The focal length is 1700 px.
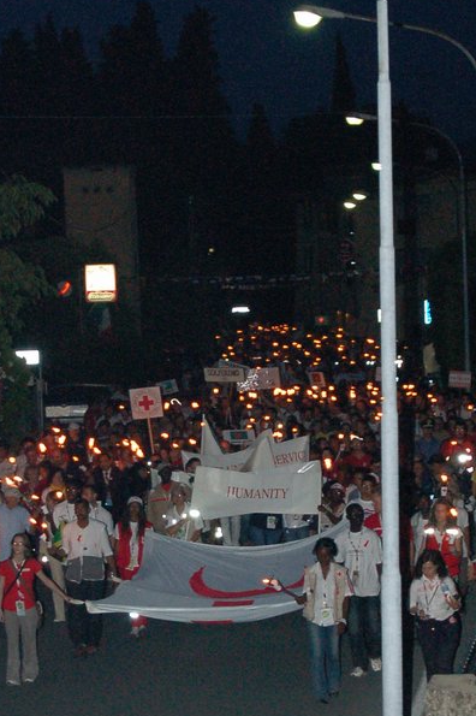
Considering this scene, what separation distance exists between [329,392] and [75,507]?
29.7 meters

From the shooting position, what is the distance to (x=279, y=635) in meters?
20.2

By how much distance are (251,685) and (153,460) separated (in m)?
12.3

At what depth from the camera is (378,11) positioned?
34.9ft

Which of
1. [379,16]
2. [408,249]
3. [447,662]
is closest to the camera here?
[379,16]

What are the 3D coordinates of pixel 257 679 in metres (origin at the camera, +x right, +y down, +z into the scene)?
(0.20, 3.28, 17.26)

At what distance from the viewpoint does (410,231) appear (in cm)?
3957

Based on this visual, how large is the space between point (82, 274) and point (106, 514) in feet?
152

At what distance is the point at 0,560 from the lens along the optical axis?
19.2 metres

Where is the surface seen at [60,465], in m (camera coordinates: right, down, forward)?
(-2.55, 1.54, 24.47)

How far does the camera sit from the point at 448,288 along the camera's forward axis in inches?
2465

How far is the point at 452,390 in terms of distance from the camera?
43.1m

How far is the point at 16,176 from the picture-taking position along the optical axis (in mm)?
37888

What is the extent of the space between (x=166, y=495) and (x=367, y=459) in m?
3.69

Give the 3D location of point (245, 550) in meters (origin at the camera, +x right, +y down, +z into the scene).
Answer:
(0.09, 2.24, 19.74)

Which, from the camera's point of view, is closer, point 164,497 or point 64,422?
point 164,497

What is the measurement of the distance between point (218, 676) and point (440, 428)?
12925 millimetres

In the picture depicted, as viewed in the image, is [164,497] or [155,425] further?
[155,425]

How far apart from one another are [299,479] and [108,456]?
4.35m

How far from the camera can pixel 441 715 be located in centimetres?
936

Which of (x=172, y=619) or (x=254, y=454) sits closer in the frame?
(x=172, y=619)

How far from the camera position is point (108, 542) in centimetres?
1852

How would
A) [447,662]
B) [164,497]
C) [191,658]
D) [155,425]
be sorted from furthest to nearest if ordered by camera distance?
[155,425], [164,497], [191,658], [447,662]
